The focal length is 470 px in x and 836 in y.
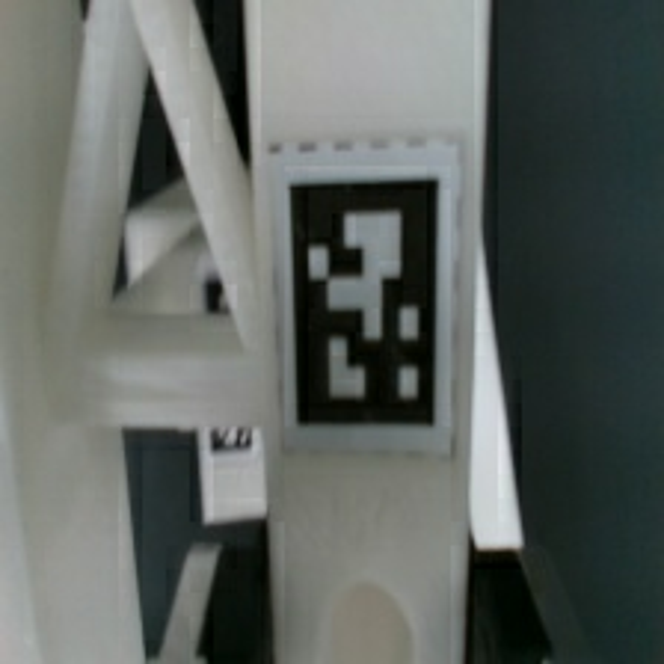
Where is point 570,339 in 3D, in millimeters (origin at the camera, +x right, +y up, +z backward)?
(114, -4, -228)

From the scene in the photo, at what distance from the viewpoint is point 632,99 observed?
208 mm

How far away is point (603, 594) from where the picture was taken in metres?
0.248

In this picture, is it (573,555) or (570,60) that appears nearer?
(570,60)

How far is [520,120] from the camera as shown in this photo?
21.4 cm

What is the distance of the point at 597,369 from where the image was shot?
0.752 feet

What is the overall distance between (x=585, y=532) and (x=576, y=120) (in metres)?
0.118

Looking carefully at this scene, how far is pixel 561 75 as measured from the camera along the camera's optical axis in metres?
0.210

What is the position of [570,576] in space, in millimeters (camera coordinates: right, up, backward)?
(123, -74, -248)

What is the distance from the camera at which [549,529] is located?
245mm

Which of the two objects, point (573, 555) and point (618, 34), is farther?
point (573, 555)

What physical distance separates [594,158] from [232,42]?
0.168 metres

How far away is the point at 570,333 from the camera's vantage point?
0.747ft

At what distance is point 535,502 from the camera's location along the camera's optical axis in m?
0.243

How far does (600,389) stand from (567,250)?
0.044m

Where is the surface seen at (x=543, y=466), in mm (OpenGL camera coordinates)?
(106, -40, -239)

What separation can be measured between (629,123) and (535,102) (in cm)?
4.1

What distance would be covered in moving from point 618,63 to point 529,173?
4.4 cm

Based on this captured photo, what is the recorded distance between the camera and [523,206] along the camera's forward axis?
22.0 centimetres

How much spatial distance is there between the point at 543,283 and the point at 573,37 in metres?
0.063

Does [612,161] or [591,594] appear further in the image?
[591,594]
